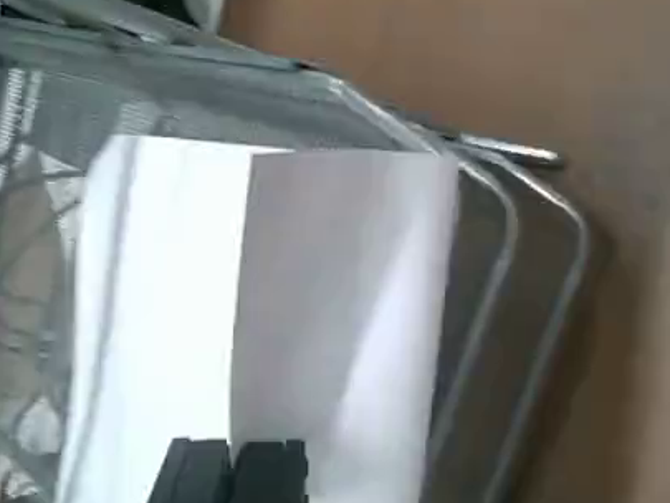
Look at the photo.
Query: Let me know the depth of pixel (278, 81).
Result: 22.8 cm
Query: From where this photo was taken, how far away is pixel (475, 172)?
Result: 26.0 cm
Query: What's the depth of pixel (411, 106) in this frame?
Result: 40.9 cm
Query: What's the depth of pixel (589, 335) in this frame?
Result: 34.4 cm
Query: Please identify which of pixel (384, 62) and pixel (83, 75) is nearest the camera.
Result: Pixel (83, 75)
